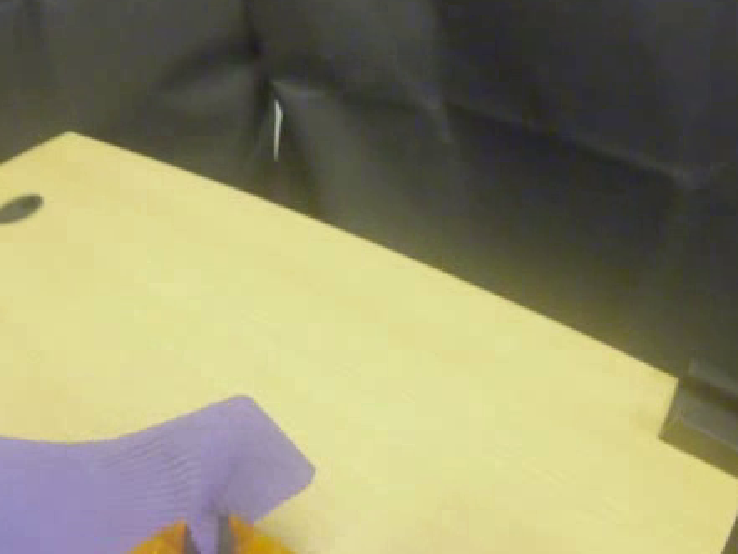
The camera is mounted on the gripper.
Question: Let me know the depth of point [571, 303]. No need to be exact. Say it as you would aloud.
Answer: Sixty-three centimetres.

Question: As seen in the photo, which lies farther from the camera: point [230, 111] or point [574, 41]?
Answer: Point [230, 111].

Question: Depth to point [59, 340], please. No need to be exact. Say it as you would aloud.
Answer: Twenty-nine centimetres.

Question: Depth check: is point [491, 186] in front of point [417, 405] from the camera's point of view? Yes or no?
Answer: No.

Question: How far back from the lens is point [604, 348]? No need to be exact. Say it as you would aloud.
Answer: Thirty centimetres.

